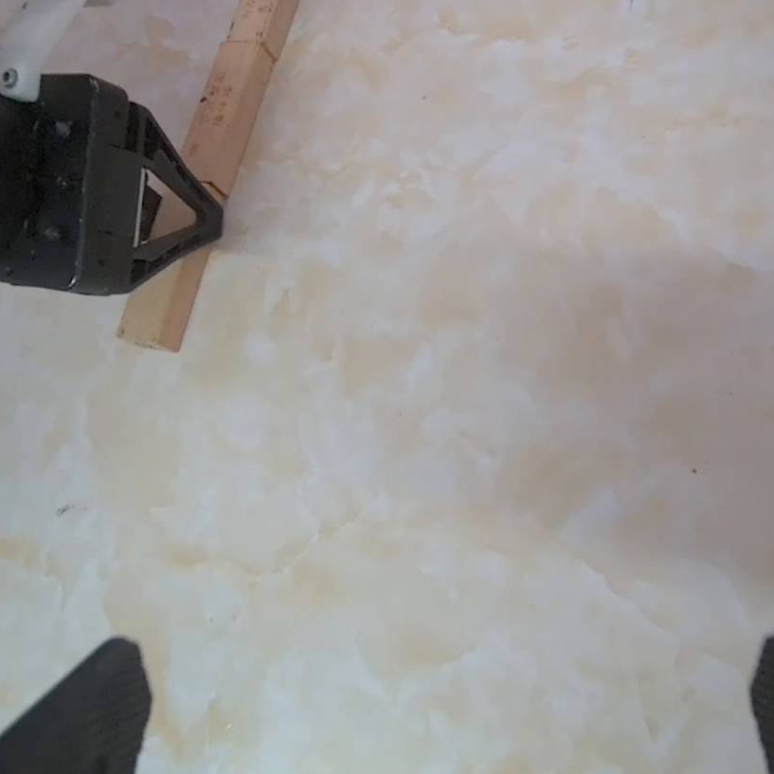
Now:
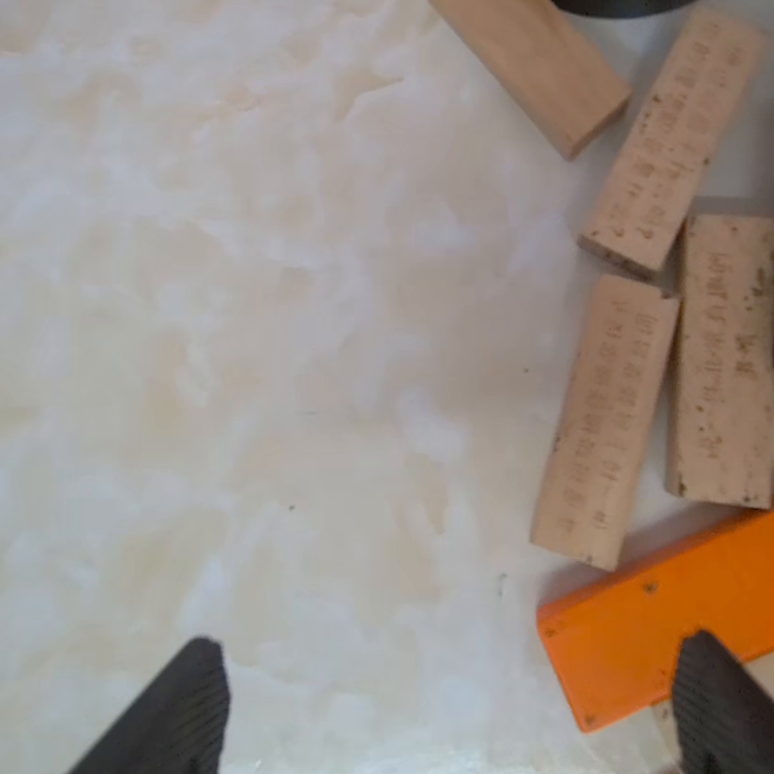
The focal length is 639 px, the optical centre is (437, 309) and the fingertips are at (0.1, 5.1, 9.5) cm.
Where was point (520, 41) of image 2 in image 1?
out of view
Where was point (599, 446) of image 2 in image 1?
out of view
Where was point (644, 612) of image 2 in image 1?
out of view
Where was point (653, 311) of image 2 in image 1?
out of view
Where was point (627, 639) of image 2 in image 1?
out of view
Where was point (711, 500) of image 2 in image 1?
out of view
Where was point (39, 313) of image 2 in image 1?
[496, 240]
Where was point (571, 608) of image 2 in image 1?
out of view
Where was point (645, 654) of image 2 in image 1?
out of view
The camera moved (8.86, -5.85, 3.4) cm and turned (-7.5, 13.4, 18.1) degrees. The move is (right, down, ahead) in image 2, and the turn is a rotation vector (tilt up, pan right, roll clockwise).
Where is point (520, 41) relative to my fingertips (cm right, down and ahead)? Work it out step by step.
In image 1: out of view, so can't triangulate
Depth by eye: about 19.9 cm
Right of the camera: about 2.6 cm
Down from the camera: about -7.8 cm
From the fingertips = (right, down, depth) - fingertips = (2.6, -7.8, 19.9) - (0.1, 5.1, 9.5) = (2.5, -12.9, 10.4) cm
Between the fingers? no
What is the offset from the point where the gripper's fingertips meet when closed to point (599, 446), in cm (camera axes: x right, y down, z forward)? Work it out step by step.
In image 1: out of view, so can't triangulate
Depth by eye: about 18.0 cm
Right of the camera: about 4.6 cm
Down from the camera: about 3.6 cm
From the fingertips = (right, down, depth) - fingertips = (4.6, 3.6, 18.0) - (0.1, 5.1, 9.5) = (4.5, -1.5, 8.5) cm
Between the fingers? no
